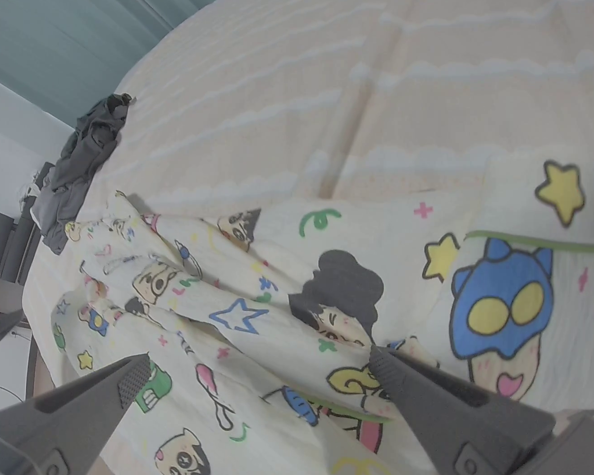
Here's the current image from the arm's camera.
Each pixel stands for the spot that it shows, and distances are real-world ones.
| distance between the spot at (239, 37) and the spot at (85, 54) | 173.2 centimetres |
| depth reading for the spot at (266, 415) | 8.7 centimetres |
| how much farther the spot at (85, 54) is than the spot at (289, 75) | 72.6 centimetres |
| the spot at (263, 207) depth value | 15.3 centimetres |
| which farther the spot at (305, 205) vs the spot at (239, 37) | the spot at (239, 37) |
